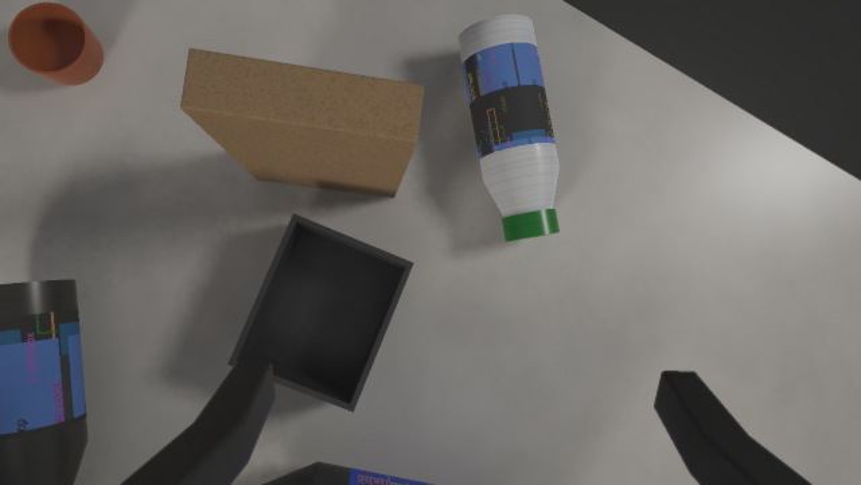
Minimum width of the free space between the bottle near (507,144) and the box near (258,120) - 4.3 cm
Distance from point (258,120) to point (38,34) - 20.1 cm
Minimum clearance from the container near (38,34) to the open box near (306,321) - 13.4 cm
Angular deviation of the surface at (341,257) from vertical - 90 degrees
